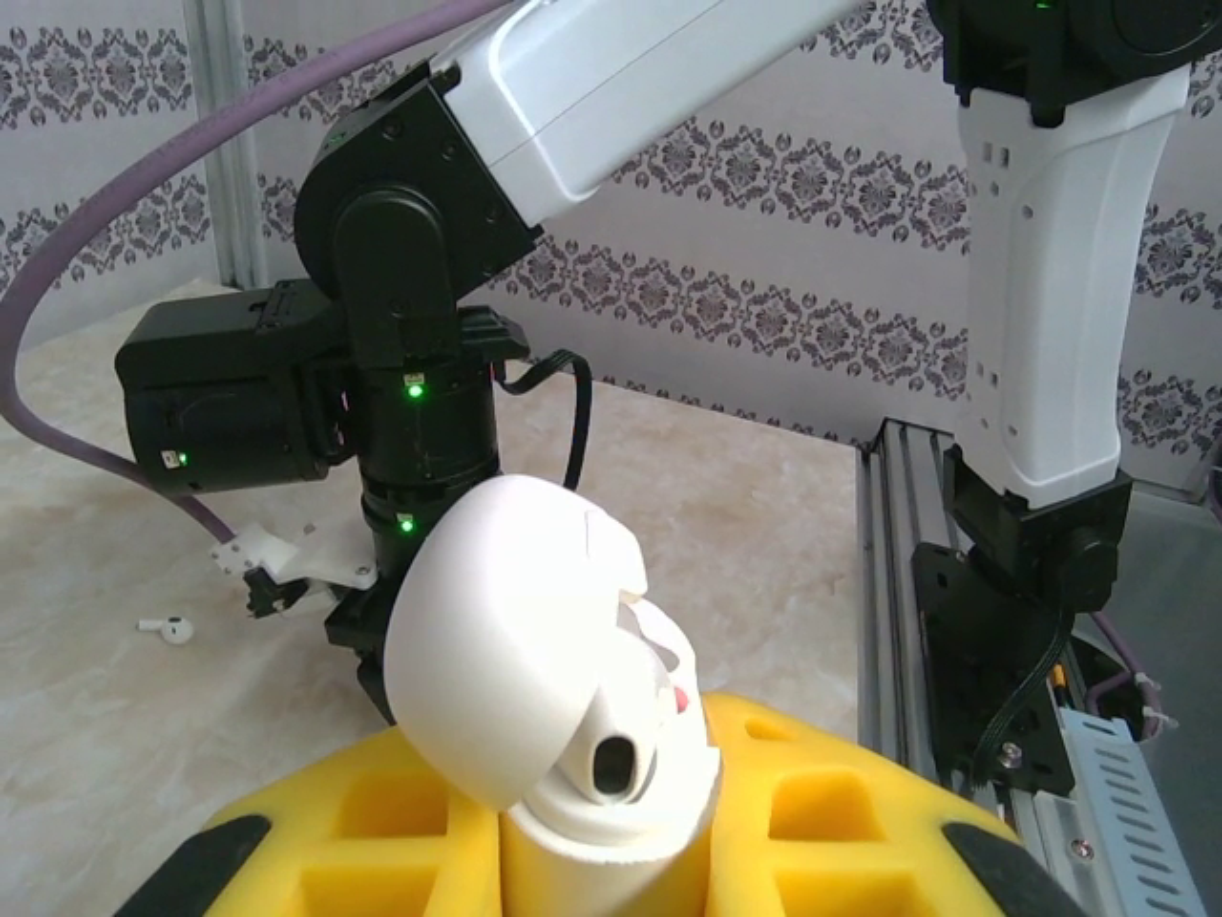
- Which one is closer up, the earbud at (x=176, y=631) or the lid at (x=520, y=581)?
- The lid
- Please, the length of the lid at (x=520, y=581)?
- About 2.8 centimeters
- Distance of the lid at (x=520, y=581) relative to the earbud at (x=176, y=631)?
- About 40.2 centimeters
